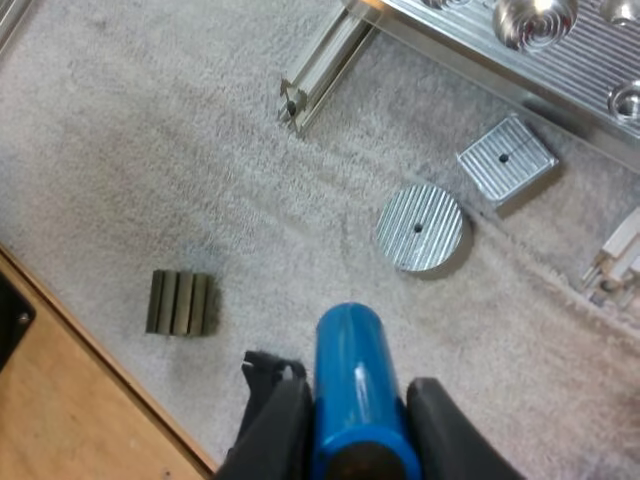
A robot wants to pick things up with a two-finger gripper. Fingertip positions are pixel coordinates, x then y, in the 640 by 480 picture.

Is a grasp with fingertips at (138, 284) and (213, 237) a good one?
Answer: No

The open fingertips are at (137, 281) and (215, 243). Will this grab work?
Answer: No

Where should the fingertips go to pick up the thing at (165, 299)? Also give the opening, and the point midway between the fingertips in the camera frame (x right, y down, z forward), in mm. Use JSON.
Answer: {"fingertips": [[177, 371], [204, 242]], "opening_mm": 88, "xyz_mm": [-92, 38, 413]}

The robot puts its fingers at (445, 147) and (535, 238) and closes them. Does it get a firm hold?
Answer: Yes

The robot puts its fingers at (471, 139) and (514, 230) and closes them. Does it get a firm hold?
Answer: Yes

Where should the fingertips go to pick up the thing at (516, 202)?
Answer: [[462, 123], [564, 227]]

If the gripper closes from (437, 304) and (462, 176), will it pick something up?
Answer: No

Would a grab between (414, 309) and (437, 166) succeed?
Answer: Yes

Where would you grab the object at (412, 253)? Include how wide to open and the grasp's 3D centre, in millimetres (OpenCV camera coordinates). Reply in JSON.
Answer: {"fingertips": [[418, 301], [438, 174]], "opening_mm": 77, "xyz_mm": [59, -7, 356]}

